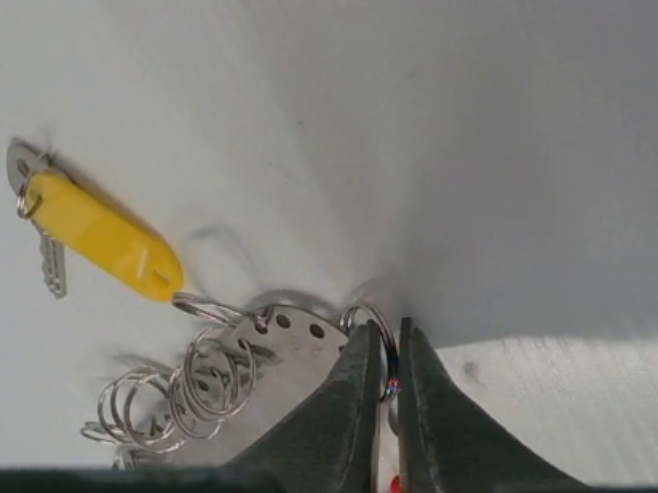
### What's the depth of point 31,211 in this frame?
19.1 centimetres.

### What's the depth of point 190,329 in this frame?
19.4 centimetres.

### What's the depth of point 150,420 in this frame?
23.5 centimetres.

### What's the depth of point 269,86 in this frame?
13.7 centimetres.

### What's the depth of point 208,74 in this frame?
14.3 centimetres.

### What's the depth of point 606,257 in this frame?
11.7 centimetres.

